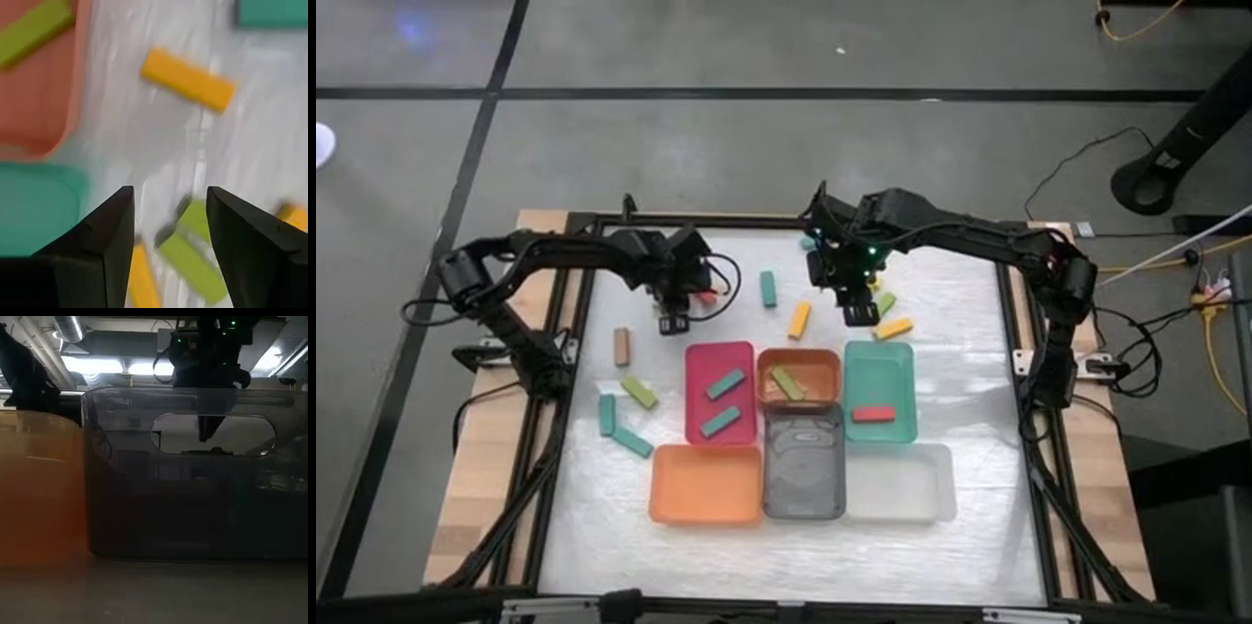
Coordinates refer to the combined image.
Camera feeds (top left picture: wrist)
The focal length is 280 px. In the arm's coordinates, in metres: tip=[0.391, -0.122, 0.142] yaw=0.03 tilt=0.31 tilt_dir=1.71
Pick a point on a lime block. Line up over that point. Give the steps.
Lime block: at (29, 31)
Where the gripper would land: (157, 165)
Gap right in the picture ≈ -0.106 m
Gap up in the picture ≈ 0.110 m
Picture right, in the arm's axes = (cos(yaw), sin(yaw)) = (cos(0.03), sin(0.03)) = (1.000, 0.030)
Picture up, in the arm's axes = (-sin(yaw), cos(yaw)) = (-0.030, 1.000)
Move = gap right · picture right + gap up · picture up = -0.106 · (1.000, 0.030) + 0.110 · (-0.030, 1.000) = (-0.109, 0.107) m
Goal = tip + move = (0.391, -0.122) + (-0.109, 0.107) = (0.282, -0.015) m
Length of the move = √((-0.109)² + 0.107²) = 0.153 m
Lined up to begin with (within 0.02 m)? 0.153 ≥ 0.02, so no
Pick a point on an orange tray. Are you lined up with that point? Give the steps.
Orange tray: at (51, 111)
Where the gripper would land: (157, 165)
Gap right in the picture ≈ -0.096 m
Gap up in the picture ≈ 0.048 m
Picture right, in the arm's axes = (cos(yaw), sin(yaw)) = (cos(0.03), sin(0.03)) = (1.000, 0.030)
Picture up, in the arm's axes = (-sin(yaw), cos(yaw)) = (-0.030, 1.000)
Move = gap right · picture right + gap up · picture up = -0.096 · (1.000, 0.030) + 0.048 · (-0.030, 1.000) = (-0.097, 0.045) m
Goal = tip + move = (0.391, -0.122) + (-0.097, 0.045) = (0.294, -0.077) m
Length of the move = √((-0.097)² + 0.045²) = 0.107 m
Lined up (within 0.02 m)? 0.107 ≥ 0.02, so no
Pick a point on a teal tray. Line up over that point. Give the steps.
Teal tray: at (37, 205)
Where the gripper would land: (157, 165)
Gap right in the picture ≈ -0.112 m
Gap up in the picture ≈ -0.040 m
Picture right, in the arm's axes = (cos(yaw), sin(yaw)) = (cos(0.03), sin(0.03)) = (1.000, 0.030)
Picture up, in the arm's axes = (-sin(yaw), cos(yaw)) = (-0.030, 1.000)
Move = gap right · picture right + gap up · picture up = -0.112 · (1.000, 0.030) + (-0.040) · (-0.030, 1.000) = (-0.111, -0.043) m
Goal = tip + move = (0.391, -0.122) + (-0.111, -0.043) = (0.280, -0.165) m
Length of the move = √((-0.111)² + (-0.043)²) = 0.119 m
Lined up to begin with (within 0.02 m)? 0.119 ≥ 0.02, so no
